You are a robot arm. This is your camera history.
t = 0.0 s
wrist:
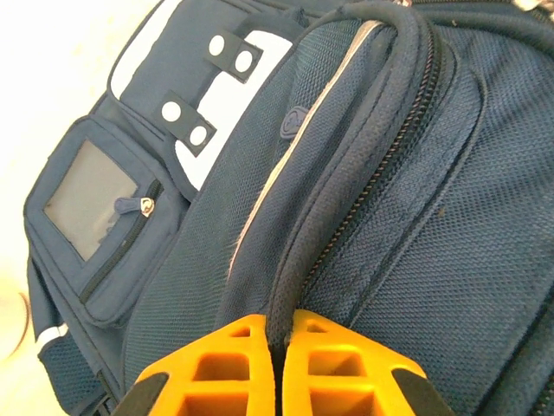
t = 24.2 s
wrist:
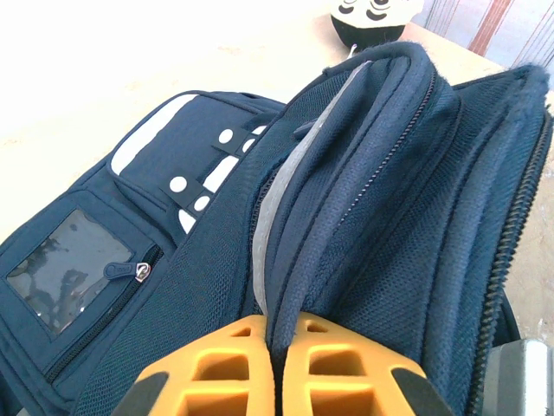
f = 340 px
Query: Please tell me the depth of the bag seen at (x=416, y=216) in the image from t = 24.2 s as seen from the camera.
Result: Approximately 3.4 inches.
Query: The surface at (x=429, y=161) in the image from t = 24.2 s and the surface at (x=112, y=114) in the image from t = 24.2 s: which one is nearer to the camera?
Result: The surface at (x=429, y=161) in the image from t = 24.2 s is nearer the lens.
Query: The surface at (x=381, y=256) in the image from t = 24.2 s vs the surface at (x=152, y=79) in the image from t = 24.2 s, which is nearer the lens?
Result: I'd say the surface at (x=381, y=256) in the image from t = 24.2 s.
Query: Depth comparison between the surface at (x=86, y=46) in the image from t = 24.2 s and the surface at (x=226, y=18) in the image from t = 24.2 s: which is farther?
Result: The surface at (x=226, y=18) in the image from t = 24.2 s is more distant.
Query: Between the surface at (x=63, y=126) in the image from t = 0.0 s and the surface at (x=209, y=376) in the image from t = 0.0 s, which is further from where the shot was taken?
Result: That's the surface at (x=63, y=126) in the image from t = 0.0 s.
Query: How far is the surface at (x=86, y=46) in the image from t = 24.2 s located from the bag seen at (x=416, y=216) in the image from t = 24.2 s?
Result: About 22.4 inches.
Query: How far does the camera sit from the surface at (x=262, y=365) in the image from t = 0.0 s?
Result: Roughly 2.6 inches from the viewpoint.
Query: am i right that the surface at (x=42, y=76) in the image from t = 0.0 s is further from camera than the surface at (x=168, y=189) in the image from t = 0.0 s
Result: yes
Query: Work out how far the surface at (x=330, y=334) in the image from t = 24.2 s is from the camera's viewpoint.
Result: It's 3.0 inches away.
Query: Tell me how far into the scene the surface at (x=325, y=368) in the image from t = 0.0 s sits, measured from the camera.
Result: Close to 2.9 inches.
